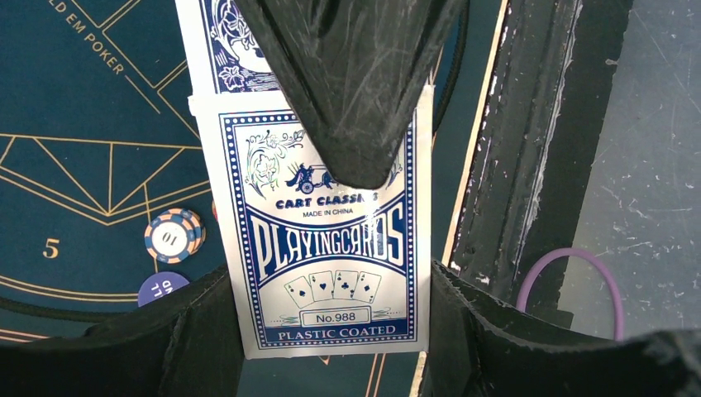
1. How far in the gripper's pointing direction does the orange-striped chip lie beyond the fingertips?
8.9 centimeters
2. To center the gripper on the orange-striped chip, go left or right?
left
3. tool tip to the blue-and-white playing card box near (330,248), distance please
4.7 centimeters
